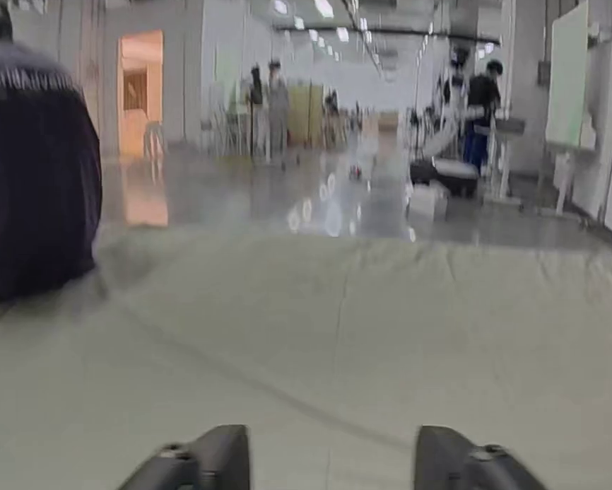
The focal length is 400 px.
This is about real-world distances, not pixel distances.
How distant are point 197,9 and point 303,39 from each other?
2009 millimetres

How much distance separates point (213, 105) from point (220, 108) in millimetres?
156

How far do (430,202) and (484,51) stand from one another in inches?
188.43

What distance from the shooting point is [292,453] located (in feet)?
1.202

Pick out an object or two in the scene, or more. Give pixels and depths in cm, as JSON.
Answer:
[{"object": "dark shirt", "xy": [13, 165], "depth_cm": 60.6}]

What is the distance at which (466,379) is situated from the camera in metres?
0.478

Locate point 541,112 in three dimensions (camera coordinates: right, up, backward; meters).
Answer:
(3.297, 1.903, -4.859)

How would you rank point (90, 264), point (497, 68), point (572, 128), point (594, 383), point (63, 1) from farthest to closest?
1. point (63, 1)
2. point (497, 68)
3. point (572, 128)
4. point (90, 264)
5. point (594, 383)

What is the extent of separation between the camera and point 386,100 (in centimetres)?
686.3

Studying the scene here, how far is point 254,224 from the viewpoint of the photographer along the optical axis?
303.1cm

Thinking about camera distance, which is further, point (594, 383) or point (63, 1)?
point (63, 1)

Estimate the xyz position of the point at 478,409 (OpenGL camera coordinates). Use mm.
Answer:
(202, -194, -421)

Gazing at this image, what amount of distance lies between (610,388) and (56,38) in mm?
8561

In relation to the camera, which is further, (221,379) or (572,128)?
(572,128)

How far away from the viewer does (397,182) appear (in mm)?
4579

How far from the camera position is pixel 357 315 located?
64.2 centimetres

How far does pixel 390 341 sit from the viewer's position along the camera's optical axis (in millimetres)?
567

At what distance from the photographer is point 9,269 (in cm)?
63.5
